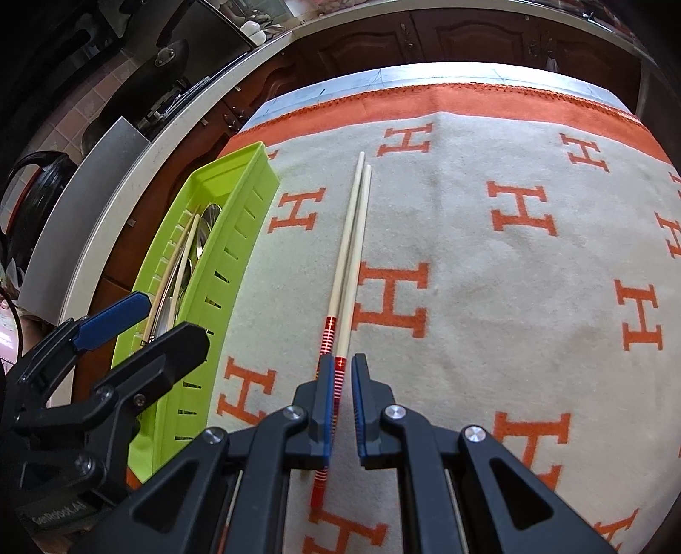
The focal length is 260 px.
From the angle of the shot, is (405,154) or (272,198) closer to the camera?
(405,154)

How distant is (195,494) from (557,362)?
15.8 centimetres

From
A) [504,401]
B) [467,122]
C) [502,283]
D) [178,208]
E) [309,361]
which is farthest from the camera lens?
[178,208]

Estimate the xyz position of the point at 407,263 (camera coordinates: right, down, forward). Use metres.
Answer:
(0.039, -0.018, 0.152)

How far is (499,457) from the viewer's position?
5.3 cm

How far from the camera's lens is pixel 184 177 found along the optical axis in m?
0.37

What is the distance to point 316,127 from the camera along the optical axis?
0.26 metres

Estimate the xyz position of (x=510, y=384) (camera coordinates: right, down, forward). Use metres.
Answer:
(0.084, 0.045, 0.104)

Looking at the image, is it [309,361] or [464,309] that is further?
[309,361]

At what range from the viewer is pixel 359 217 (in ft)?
0.59

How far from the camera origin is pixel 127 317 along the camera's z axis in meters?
0.12

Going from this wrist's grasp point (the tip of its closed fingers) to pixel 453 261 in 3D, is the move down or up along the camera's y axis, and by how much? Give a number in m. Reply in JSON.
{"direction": "up", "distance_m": 0.055}

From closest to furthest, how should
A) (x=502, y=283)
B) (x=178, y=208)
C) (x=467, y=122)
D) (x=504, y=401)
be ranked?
(x=504, y=401), (x=502, y=283), (x=467, y=122), (x=178, y=208)

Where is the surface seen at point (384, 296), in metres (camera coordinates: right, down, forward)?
(0.025, 0.002, 0.149)

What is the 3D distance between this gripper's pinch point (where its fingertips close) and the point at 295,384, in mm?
39

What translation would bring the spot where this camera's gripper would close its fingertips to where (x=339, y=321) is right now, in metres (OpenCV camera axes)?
(-0.002, -0.020, 0.024)

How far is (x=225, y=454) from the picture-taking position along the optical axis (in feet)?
0.20

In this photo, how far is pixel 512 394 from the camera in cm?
10.2

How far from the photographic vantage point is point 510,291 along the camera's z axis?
0.12m

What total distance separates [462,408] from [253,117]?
0.53m

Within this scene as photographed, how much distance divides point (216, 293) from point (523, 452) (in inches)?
8.51

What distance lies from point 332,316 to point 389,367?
1.81 inches

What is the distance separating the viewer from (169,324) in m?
0.19

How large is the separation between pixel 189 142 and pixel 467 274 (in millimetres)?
487

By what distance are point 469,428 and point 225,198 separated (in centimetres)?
30.4

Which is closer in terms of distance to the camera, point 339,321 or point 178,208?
point 339,321

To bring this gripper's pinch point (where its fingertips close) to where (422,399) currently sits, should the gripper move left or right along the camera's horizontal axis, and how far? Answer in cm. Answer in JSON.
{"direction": "right", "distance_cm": 3.9}
